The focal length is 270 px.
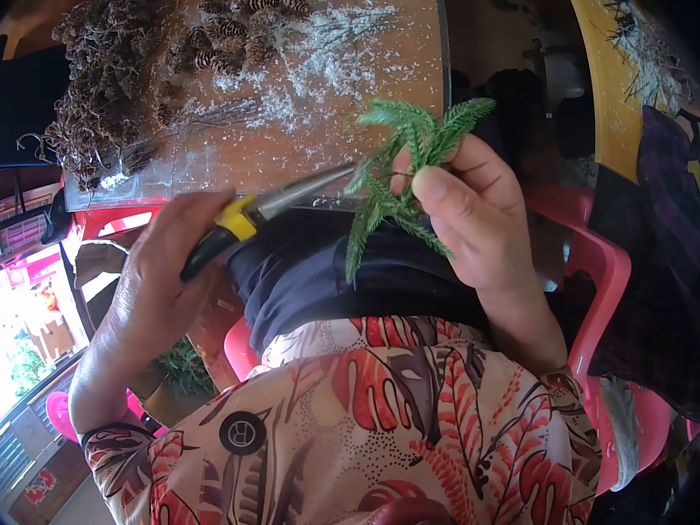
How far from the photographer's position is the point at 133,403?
1.974ft

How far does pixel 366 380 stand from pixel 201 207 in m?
0.177

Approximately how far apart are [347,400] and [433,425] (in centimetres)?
7.1

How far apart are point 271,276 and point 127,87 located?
37.4cm

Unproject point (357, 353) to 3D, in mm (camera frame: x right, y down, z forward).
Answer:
(7, 75, 213)

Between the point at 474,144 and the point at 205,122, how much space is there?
0.922 ft

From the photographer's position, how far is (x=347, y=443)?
162mm

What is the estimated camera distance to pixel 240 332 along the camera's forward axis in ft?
1.345

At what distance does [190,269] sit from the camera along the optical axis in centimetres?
14.9

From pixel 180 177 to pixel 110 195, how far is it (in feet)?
0.633

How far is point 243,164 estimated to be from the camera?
26.1 cm

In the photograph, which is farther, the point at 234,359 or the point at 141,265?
the point at 234,359

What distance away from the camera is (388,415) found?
0.172m

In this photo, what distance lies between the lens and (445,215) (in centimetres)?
13.0

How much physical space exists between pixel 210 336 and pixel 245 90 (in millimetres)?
425

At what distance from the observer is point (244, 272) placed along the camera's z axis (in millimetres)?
412

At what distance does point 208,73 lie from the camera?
0.228 meters

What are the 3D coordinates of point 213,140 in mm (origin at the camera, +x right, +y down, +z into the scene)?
(-152, -141, 256)

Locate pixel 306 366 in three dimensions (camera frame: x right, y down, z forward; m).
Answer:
(-0.035, 0.085, 0.208)
